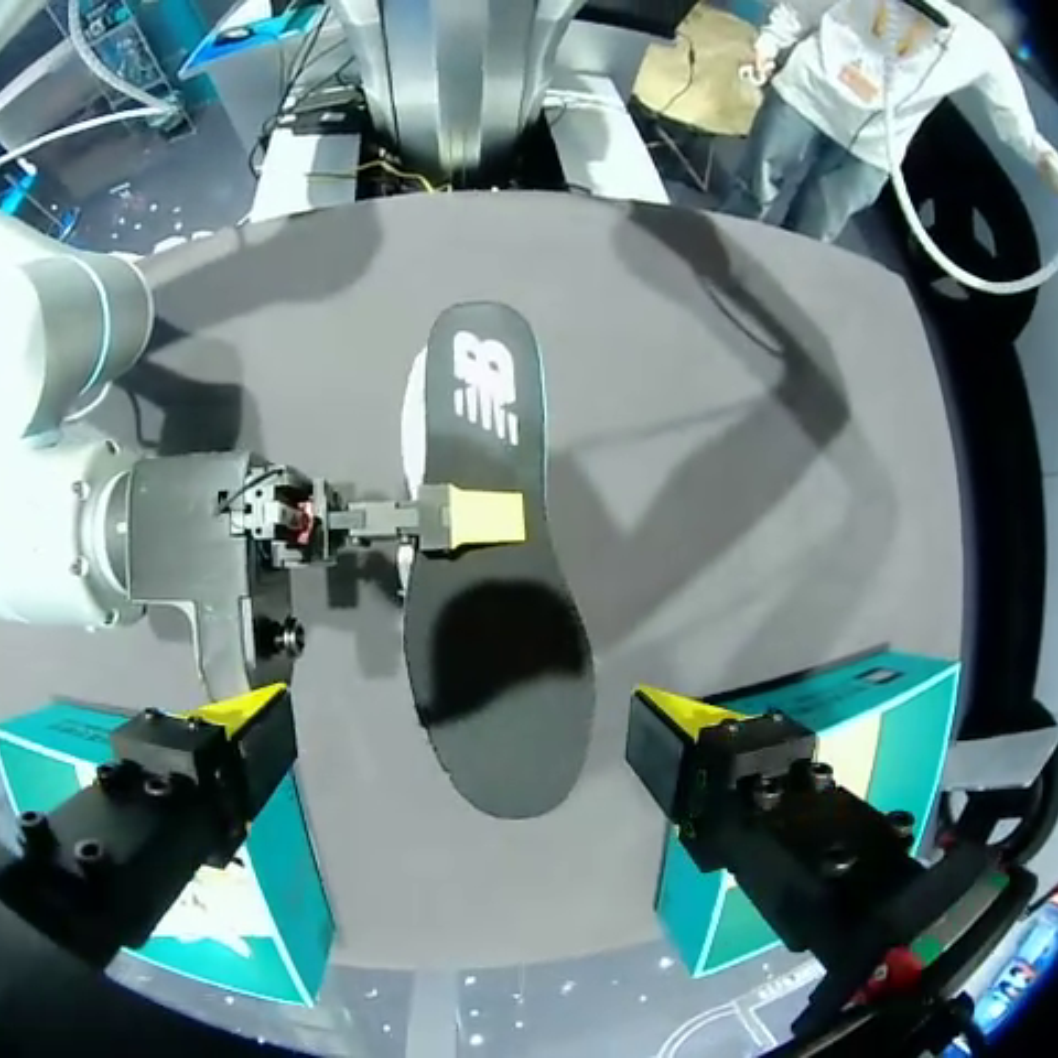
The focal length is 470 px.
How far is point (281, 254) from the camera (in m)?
0.448
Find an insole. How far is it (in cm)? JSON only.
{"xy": [497, 598], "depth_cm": 21.1}
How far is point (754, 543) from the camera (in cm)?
45.1
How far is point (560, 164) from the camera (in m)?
0.731
